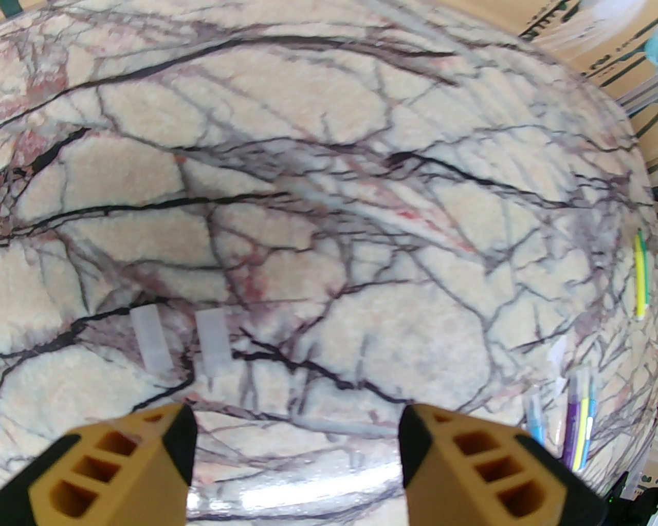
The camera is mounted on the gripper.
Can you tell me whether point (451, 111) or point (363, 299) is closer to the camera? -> Point (363, 299)
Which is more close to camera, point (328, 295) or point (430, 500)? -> Point (430, 500)
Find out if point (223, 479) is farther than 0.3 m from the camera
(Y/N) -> N
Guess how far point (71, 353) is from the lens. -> 0.159 m
